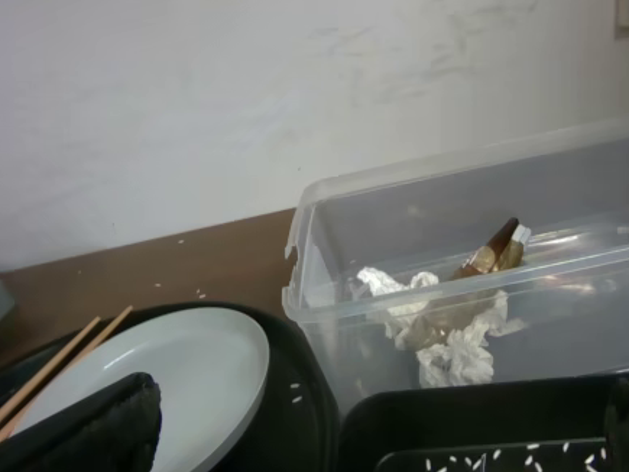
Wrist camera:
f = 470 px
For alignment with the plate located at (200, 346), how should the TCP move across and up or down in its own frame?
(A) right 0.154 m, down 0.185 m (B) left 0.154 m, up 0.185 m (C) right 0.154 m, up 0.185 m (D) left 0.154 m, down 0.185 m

D

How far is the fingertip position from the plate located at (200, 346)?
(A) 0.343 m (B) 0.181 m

A

